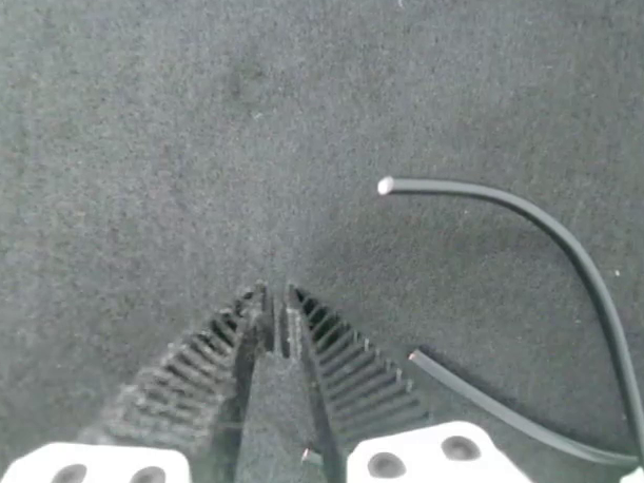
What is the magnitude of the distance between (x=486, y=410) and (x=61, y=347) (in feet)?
0.43

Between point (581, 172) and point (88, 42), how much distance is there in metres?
0.15

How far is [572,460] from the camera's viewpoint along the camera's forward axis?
0.498 feet

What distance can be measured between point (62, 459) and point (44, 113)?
0.10m

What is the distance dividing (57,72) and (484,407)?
6.30 inches

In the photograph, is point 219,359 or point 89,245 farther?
point 89,245

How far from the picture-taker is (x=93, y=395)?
148 mm

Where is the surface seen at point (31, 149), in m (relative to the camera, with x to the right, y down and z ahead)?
(-0.085, -0.027, 0.138)

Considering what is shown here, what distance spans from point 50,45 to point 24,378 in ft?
0.33

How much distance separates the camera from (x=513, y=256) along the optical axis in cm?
14.3

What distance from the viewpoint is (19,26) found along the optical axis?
5.27 inches

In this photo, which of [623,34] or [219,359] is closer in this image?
[219,359]

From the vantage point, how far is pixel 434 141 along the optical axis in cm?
13.9

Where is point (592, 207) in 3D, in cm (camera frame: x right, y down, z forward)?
(7.9, -1.0, 14.2)

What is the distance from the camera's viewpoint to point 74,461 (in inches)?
2.78

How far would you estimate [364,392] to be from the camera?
0.291 feet

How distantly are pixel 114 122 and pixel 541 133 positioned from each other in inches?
4.83

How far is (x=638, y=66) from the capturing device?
13.6 centimetres

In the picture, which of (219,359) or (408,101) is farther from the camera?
(408,101)

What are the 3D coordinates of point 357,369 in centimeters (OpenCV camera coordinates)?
(0.7, 2.5, 9.4)

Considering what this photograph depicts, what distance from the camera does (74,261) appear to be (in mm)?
142

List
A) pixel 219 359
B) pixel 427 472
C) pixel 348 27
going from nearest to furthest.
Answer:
1. pixel 427 472
2. pixel 219 359
3. pixel 348 27

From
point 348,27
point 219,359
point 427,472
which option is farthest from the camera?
point 348,27
